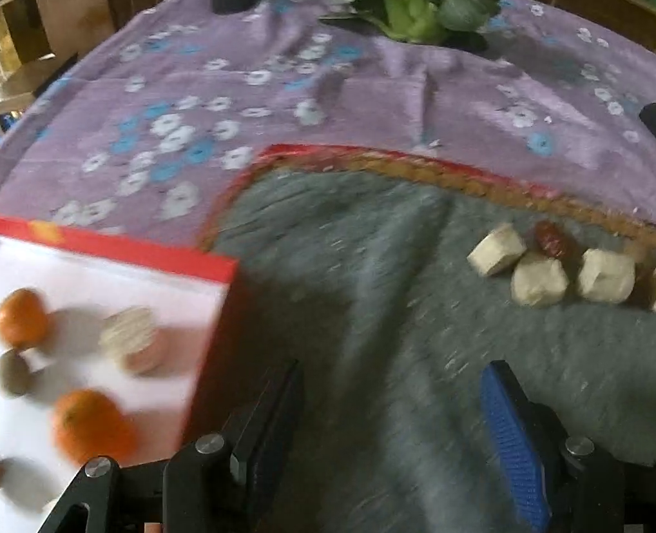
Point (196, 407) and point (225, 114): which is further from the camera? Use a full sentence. Ranking point (196, 407) and point (225, 114) by depth, the farther comes out as point (225, 114).
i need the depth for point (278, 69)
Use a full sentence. Point (278, 69) is at a depth of 0.309 meters.
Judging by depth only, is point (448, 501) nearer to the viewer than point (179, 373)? yep
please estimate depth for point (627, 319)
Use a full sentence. The camera is separated from point (627, 319) by 0.174 meters.
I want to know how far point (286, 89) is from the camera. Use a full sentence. The distance between the lens and point (286, 89) is 0.289 meters.
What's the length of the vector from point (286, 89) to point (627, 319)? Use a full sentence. The Euclidean distance from point (286, 89) to point (627, 319) measures 0.287 meters.
